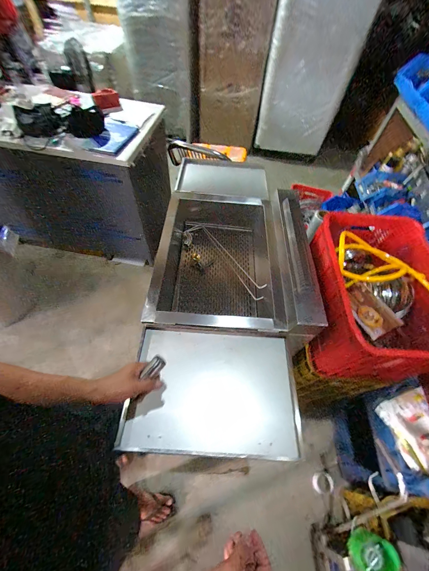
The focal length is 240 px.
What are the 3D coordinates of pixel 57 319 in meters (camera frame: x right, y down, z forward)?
(-1.027, 0.224, 1.552)

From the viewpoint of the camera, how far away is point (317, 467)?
1251 millimetres

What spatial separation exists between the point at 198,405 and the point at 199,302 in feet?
1.554

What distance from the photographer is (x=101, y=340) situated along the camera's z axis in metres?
1.547

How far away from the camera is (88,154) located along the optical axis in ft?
3.851

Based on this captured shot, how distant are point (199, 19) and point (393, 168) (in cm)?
162.4

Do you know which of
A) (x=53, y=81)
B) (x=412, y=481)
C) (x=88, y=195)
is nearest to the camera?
(x=412, y=481)

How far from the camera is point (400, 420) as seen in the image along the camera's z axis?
35.54 inches

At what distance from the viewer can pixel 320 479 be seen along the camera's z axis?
1.214m

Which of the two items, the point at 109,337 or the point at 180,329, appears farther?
the point at 109,337

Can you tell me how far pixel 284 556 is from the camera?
1086 mm

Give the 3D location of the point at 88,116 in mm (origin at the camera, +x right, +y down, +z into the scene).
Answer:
(-613, -823, 1153)

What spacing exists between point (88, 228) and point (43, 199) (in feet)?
1.037

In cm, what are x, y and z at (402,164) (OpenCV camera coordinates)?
(116.0, -74.7, 146.2)

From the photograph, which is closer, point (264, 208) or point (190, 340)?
point (190, 340)

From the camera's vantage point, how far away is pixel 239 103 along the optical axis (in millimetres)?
2321

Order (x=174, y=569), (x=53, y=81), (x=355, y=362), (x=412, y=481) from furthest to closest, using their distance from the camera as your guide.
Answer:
(x=53, y=81) > (x=174, y=569) > (x=412, y=481) > (x=355, y=362)

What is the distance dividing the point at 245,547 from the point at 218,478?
0.963 metres

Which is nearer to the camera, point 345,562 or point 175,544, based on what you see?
point 345,562

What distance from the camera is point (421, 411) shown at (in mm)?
900

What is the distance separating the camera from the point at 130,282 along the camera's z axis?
1.766m

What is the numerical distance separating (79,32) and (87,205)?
1.347 metres

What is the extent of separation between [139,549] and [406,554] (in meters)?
1.040
